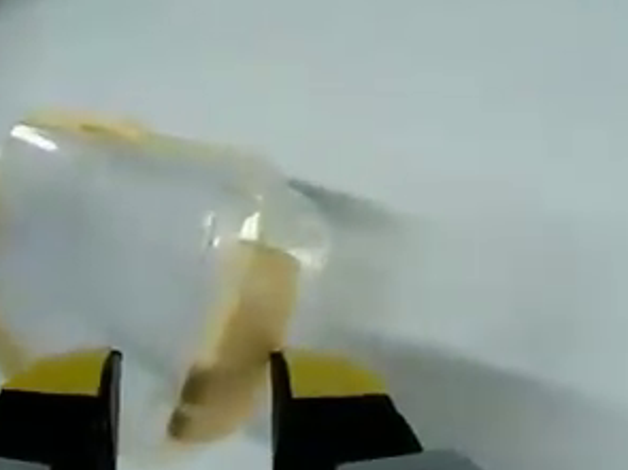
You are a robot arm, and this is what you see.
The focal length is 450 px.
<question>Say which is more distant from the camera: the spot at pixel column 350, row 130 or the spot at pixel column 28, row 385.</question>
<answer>spot at pixel column 350, row 130</answer>
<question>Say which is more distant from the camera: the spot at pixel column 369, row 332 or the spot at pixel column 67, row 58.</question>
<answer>spot at pixel column 67, row 58</answer>
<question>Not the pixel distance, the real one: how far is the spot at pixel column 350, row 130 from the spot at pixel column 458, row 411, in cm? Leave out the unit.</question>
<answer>12.2</answer>
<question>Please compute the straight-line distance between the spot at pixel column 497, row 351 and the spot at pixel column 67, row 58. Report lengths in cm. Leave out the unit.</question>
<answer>37.0</answer>
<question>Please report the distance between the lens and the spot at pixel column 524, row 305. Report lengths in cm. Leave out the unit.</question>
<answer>14.9</answer>
